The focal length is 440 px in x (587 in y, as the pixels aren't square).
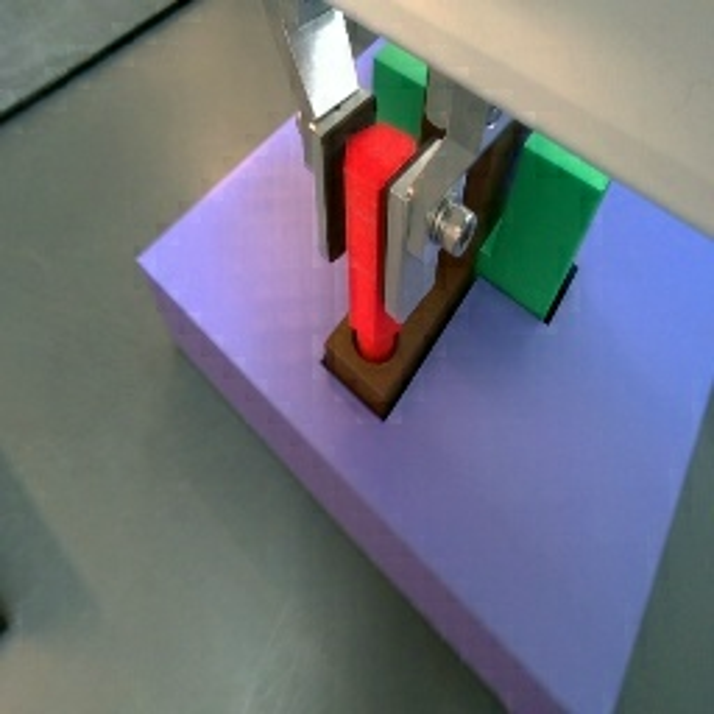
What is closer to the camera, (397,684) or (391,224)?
(391,224)

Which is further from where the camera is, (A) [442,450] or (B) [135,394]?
(B) [135,394]

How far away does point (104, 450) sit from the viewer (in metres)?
0.223

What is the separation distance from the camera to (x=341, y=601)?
19.4 cm

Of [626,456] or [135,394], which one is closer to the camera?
[626,456]

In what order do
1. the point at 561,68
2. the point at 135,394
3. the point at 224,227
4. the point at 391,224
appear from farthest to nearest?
1. the point at 135,394
2. the point at 224,227
3. the point at 391,224
4. the point at 561,68

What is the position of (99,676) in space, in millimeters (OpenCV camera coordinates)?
(-105, 101, 181)

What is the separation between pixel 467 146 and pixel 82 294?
0.249 meters

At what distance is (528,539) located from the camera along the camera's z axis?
0.497 feet

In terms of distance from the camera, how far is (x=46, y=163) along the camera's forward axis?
1.038 feet

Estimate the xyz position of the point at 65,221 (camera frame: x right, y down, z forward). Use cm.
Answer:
(-19.2, -6.9, 29.2)

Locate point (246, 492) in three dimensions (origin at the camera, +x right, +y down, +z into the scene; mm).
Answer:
(-50, 50, 214)

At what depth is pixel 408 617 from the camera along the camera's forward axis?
0.625 ft

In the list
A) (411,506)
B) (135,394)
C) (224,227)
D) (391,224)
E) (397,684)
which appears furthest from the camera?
(135,394)

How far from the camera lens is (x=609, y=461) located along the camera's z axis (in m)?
0.164

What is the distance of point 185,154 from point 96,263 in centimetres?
9.0

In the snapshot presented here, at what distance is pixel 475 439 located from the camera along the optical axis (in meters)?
0.167

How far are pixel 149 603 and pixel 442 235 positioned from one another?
0.573ft

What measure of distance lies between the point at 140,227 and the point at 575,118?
0.939 feet

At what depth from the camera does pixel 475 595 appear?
144 millimetres

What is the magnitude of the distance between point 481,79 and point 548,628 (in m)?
0.128

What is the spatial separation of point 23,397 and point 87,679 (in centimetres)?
12.2

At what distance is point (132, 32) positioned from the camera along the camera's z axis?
385 mm
